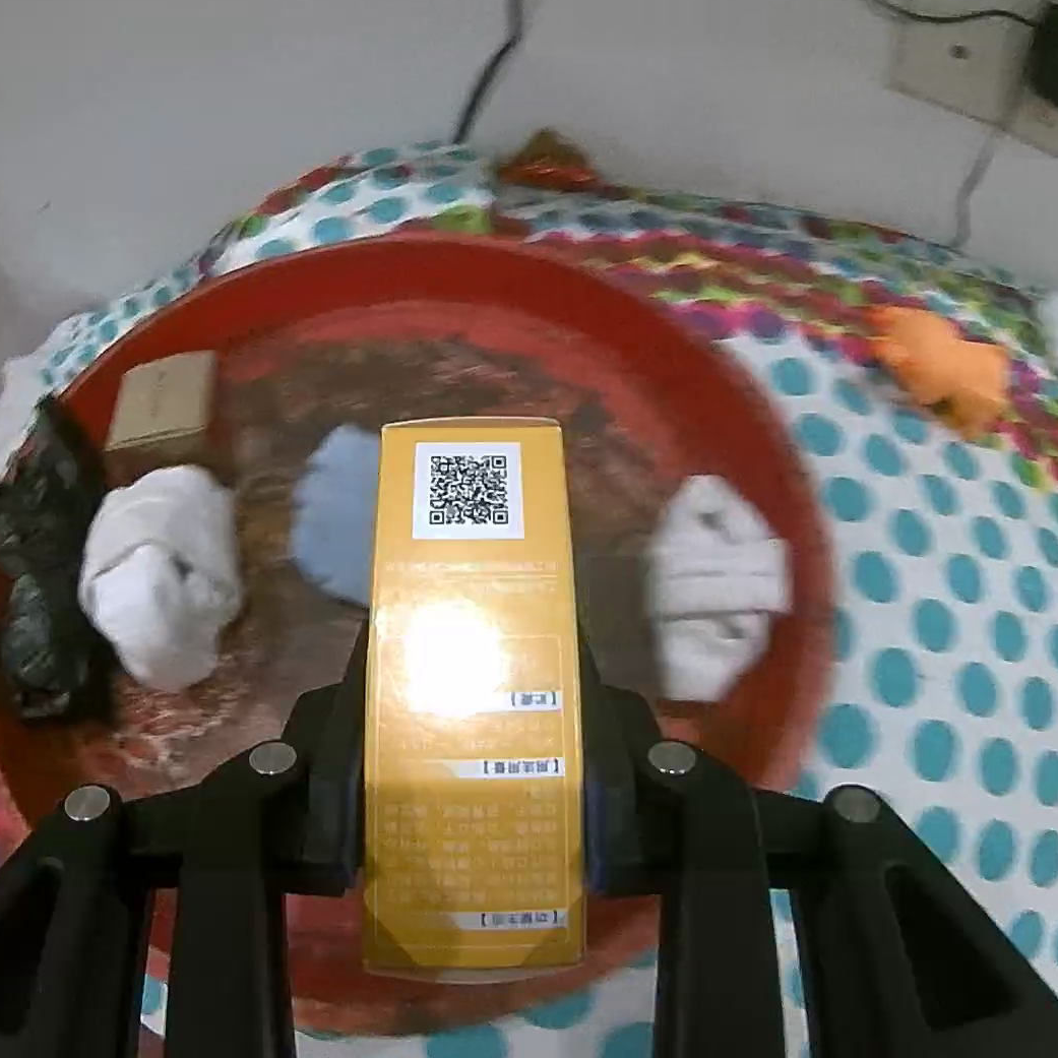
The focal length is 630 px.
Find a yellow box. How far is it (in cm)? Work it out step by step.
Position in the image: (473, 750)
Edge pixels: (368, 699), (577, 699)
Size in the image = 577 - 368 = 209 px
True size ~ 3.0 cm
Depth = focal length * true size / size in the image = 630 * 3.0 / 209 = 9.0 cm
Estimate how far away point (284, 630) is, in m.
0.215
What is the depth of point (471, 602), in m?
0.092
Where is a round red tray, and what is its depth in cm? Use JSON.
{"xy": [371, 332], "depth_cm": 31.0}
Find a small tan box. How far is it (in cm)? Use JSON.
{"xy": [162, 411], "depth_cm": 22.4}
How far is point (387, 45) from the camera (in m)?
0.347
